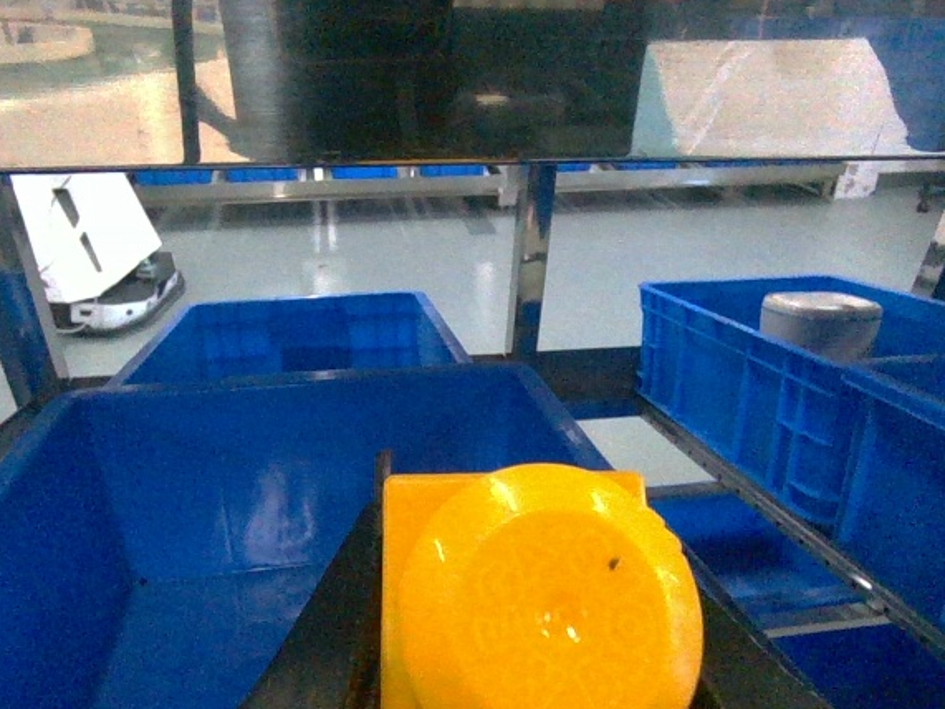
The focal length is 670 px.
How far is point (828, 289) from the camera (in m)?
0.991
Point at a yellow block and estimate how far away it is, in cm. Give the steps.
Position in the image: (548, 622)
Edges: (383, 612), (700, 612)
Apparent size = 700 - 383 = 317 px
Real size ≈ 3.1 cm
Distance from the camera = focal length * real size / apparent size = 670 * 3.1 / 317 = 6.6 cm
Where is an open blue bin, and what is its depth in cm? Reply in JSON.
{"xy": [134, 514], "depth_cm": 54.6}
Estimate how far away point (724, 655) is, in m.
0.064
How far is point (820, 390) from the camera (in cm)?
61.3
